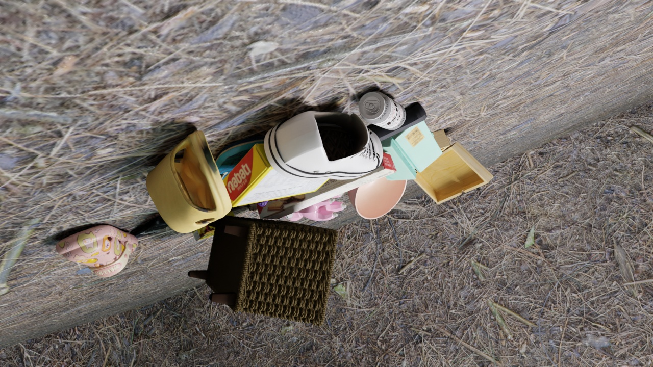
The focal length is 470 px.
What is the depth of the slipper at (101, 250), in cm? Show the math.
Edge pixels: (64, 238), (123, 268)
Real size across the view ≈ 11.8 cm
Apparent size = √((123 - 64)² + (268 - 238)²) = 66 px
Depth = focal length × real size / apparent size = 470 × 11.8 / 66 = 84.0 cm
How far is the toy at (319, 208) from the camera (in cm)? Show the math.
Edge pixels: (285, 217), (341, 195)
Real size across the view ≈ 16.0 cm
Apparent size = √((341 - 285)² + (217 - 195)²) = 60 px
Depth = focal length × real size / apparent size = 470 × 16.0 / 60 = 125.3 cm
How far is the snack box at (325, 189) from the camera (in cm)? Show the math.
Edge pixels: (259, 215), (393, 162)
Real size across the view ≈ 27.7 cm
Apparent size = √((393 - 259)² + (215 - 162)²) = 144 px
Depth = focal length × real size / apparent size = 470 × 27.7 / 144 = 90.4 cm
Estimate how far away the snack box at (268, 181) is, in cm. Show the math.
Edge pixels: (229, 196), (327, 178)
Real size across the view ≈ 14.8 cm
Apparent size = √((327 - 229)² + (196 - 178)²) = 100 px
Depth = focal length × real size / apparent size = 470 × 14.8 / 100 = 69.6 cm
